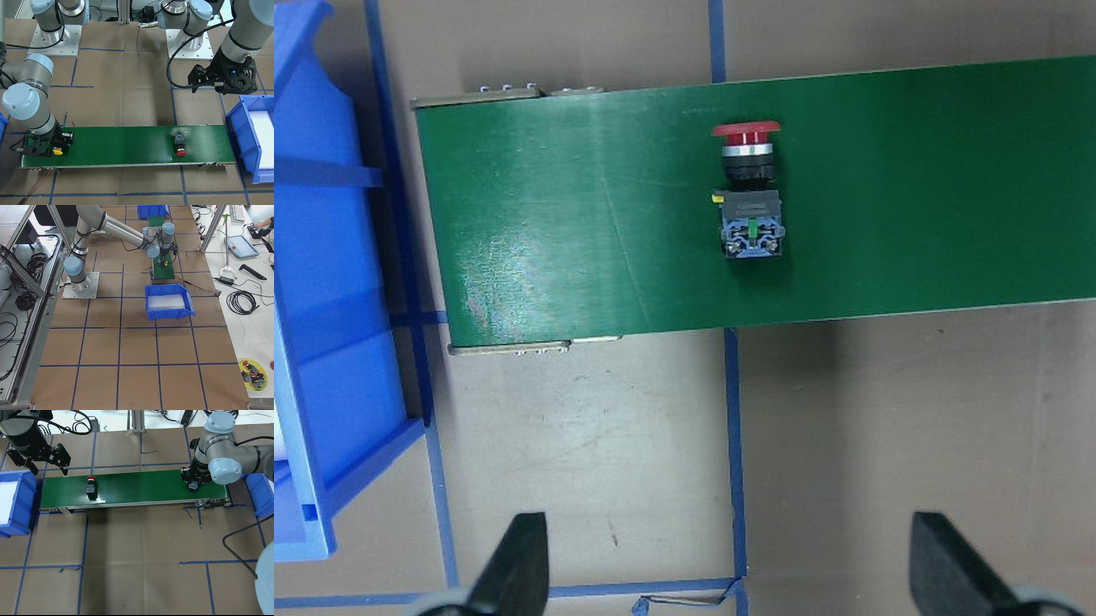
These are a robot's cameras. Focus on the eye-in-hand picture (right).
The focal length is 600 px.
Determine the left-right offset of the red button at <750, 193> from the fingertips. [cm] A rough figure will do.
right by 2
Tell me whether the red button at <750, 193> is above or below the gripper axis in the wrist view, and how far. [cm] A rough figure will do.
up by 10
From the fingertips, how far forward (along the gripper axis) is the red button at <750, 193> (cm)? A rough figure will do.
21
